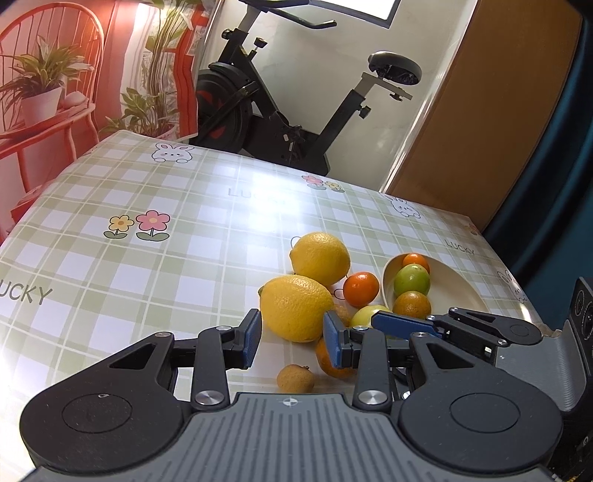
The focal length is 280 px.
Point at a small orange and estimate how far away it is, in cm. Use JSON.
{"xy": [361, 287], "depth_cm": 28.0}
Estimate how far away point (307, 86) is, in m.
1.22
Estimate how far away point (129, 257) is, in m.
0.25
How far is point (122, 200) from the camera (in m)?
0.31
